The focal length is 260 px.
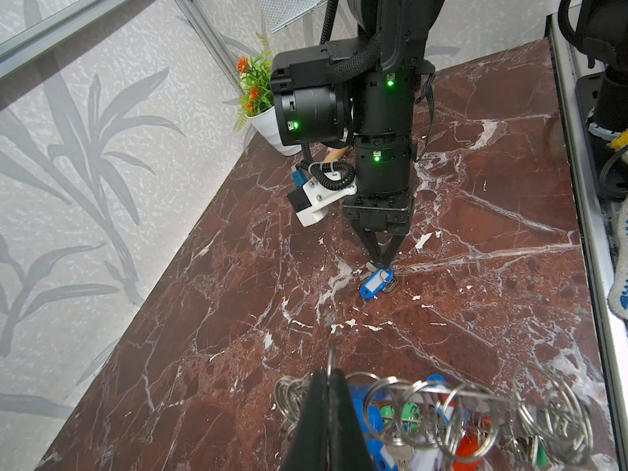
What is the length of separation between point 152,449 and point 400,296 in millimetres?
378

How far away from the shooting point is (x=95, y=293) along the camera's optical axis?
0.557 metres

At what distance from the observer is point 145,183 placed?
629 millimetres

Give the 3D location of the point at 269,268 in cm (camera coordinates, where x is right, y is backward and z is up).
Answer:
(-7.2, -44.9, -5.1)

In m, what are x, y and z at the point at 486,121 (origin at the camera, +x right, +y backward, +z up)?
(0.267, -0.393, 0.165)

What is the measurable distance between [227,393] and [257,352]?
0.192ft

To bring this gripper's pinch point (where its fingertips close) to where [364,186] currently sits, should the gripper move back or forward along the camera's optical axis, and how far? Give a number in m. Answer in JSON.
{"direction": "forward", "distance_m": 0.169}

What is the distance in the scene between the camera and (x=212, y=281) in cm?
50.8

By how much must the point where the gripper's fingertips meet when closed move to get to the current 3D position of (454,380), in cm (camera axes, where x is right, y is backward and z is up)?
(12.6, -14.4, -7.5)

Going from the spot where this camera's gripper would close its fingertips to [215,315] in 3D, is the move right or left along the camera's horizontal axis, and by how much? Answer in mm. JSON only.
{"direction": "left", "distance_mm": 166}

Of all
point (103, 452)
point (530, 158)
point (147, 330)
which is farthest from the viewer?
point (147, 330)

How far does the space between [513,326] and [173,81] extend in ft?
2.677

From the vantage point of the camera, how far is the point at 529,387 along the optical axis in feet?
0.685

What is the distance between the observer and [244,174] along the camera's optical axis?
697 mm

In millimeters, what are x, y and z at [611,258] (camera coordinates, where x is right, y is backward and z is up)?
(273, -227, -20)

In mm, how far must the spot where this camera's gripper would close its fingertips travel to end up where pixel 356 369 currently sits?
216

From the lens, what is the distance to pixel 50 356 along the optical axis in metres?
0.507

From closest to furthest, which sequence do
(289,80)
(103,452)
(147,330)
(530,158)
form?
1. (289,80)
2. (530,158)
3. (103,452)
4. (147,330)

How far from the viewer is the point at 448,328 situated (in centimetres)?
26.3

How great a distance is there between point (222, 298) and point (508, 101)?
55.0 cm

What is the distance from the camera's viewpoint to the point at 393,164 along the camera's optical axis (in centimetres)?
24.2

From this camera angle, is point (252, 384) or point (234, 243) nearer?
point (252, 384)

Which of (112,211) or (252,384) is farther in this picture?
(112,211)

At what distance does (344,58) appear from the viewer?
7.93 inches

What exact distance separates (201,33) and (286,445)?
0.873 m

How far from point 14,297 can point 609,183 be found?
0.847 metres
